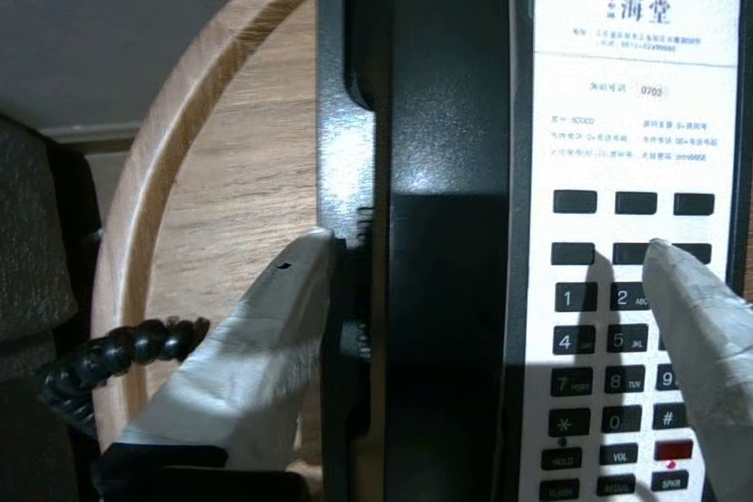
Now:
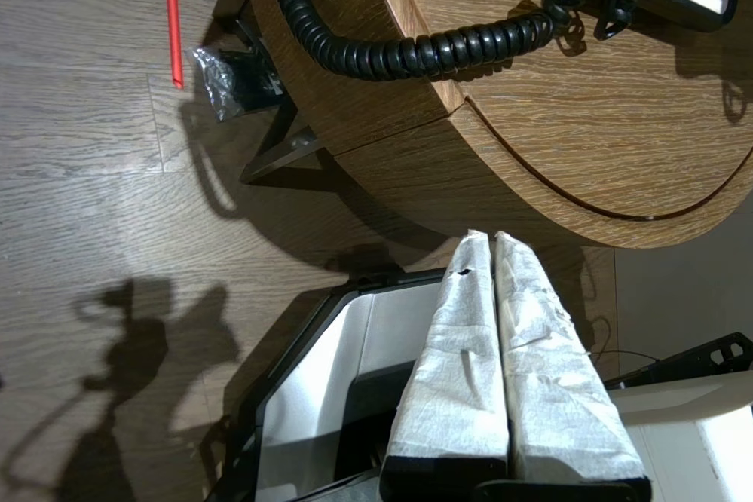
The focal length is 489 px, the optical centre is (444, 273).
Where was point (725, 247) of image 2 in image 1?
out of view
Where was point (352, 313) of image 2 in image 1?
out of view
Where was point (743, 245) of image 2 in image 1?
out of view
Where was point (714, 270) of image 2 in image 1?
out of view
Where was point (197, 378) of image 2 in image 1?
out of view
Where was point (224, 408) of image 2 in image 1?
out of view
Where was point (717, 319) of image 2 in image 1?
out of view
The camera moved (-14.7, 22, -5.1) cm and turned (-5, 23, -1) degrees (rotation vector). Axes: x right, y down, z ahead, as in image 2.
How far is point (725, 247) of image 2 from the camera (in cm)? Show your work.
Match in image 1: out of view, so can't triangulate
Depth by eye ≈ 91.6 cm
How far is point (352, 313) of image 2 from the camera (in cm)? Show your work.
Match in image 1: out of view, so can't triangulate
Depth by eye ≈ 55.2 cm
